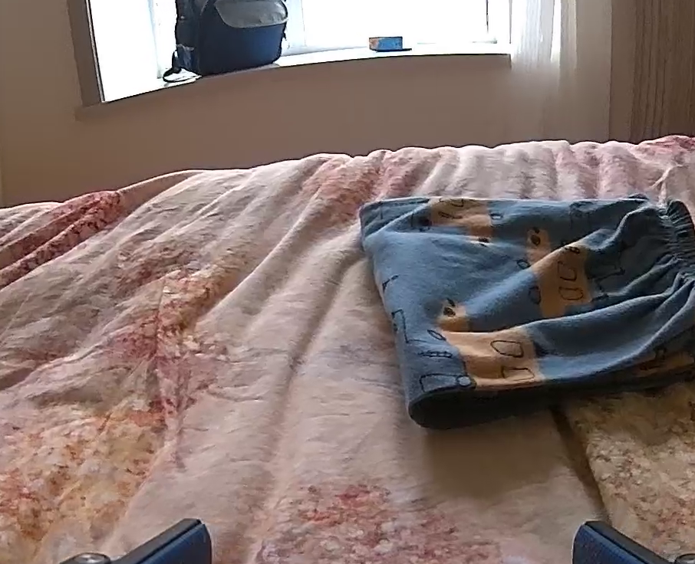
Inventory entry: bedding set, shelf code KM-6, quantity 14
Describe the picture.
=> A folded blue patterned garment lies on a pink floral bedspread, with a backpack and a small box on the windowsill behind.
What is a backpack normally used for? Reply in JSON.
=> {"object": "backpack", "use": "carrying belongings on the back"}
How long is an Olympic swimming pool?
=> 50 metres
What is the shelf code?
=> The shelf code is KM-6.
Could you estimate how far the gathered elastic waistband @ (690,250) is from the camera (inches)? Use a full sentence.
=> From the lens, the gathered elastic waistband @ (690,250) is about 12.9 inches away.
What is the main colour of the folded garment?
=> Greyish blue
